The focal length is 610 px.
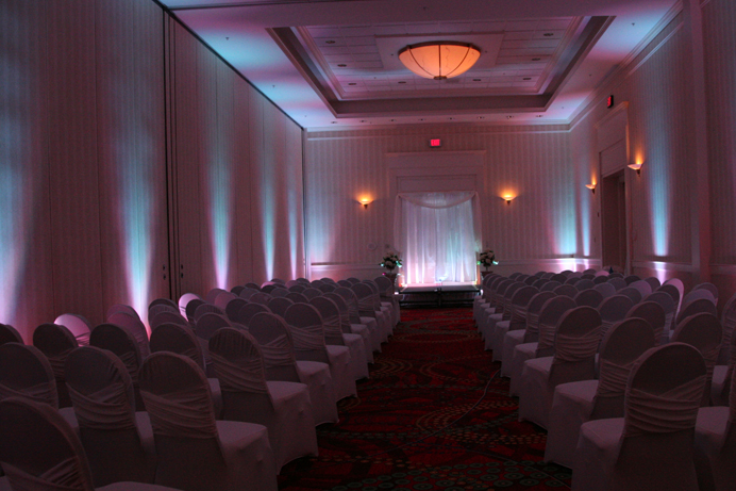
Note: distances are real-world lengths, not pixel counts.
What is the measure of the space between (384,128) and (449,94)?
243 cm

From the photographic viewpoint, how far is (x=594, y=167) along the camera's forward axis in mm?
13419

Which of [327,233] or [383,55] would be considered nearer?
[383,55]

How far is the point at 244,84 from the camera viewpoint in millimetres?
11500

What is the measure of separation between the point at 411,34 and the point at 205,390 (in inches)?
343

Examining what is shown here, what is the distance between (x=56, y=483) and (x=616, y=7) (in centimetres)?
872

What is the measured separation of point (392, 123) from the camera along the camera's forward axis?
15926 mm

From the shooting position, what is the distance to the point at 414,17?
8.75m

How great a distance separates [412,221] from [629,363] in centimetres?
1366

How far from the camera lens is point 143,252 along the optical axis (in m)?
7.48

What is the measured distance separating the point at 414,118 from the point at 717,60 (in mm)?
8807

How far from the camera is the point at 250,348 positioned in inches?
137

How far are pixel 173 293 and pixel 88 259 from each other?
1.90 meters

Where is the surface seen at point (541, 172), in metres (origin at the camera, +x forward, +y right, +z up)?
(15.90, 4.64, 1.95)

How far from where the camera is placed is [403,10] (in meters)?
8.46

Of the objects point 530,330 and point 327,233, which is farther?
point 327,233

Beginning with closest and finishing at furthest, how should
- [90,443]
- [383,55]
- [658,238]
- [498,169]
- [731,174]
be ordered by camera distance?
1. [90,443]
2. [731,174]
3. [658,238]
4. [383,55]
5. [498,169]

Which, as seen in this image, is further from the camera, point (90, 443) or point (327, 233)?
point (327, 233)

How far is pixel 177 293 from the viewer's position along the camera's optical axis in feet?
27.1

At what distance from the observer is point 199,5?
26.6ft

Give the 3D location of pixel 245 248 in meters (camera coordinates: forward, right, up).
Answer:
(11.31, -2.20, -0.06)

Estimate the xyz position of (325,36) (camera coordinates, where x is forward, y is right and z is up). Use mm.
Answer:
(10363, -681, 3482)

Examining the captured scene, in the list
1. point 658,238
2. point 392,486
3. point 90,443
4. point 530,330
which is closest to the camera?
point 90,443
